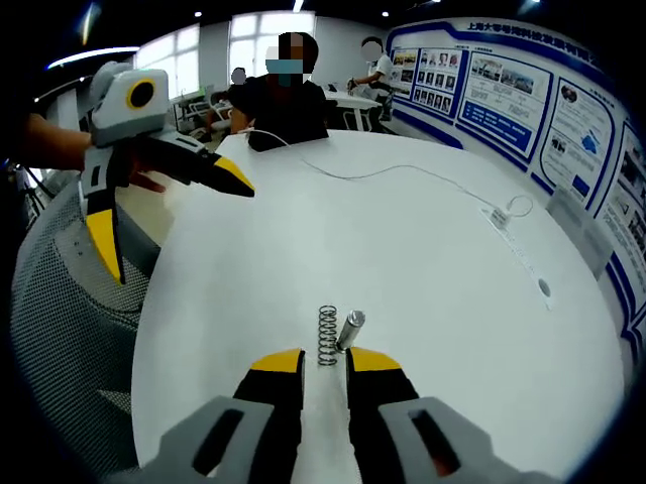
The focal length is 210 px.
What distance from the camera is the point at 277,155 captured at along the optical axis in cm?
44.7

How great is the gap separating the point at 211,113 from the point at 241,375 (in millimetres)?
3342

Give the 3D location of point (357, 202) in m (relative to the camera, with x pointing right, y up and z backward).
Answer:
(0.049, 0.075, -0.328)

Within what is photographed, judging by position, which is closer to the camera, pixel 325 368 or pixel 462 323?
pixel 325 368

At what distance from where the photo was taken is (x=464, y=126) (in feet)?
6.141

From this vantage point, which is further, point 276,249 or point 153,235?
point 153,235

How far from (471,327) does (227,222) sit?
1.096 ft

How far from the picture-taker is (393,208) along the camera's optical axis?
0.325 m

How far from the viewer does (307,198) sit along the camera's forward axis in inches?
12.73

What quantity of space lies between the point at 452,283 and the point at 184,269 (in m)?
0.321

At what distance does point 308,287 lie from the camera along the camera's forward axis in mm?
210

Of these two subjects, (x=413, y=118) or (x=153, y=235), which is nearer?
(x=153, y=235)

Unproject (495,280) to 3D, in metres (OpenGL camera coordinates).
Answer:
(0.242, -0.044, -0.233)

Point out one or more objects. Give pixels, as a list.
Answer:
- grey mesh chair (71, 323)

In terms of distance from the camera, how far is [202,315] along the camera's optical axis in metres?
0.174

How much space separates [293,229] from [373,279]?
0.119 m

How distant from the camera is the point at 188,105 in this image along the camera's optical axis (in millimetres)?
2739

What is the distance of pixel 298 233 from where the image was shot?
0.870 ft
